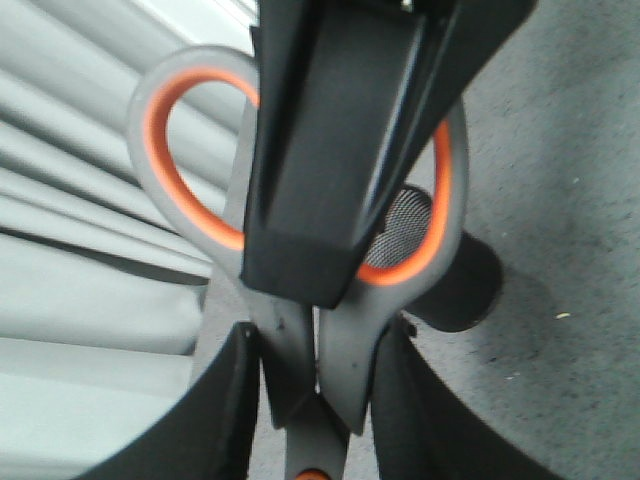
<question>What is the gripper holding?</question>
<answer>It is holding a pair of scissors by the grey and orange handles.</answer>
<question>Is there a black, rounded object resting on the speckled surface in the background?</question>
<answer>Yes, a black rounded object rests on the surface.</answer>
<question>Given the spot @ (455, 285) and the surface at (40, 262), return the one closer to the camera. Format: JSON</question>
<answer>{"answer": "spot @ (455, 285)"}</answer>
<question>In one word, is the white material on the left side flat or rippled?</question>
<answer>Rippled</answer>
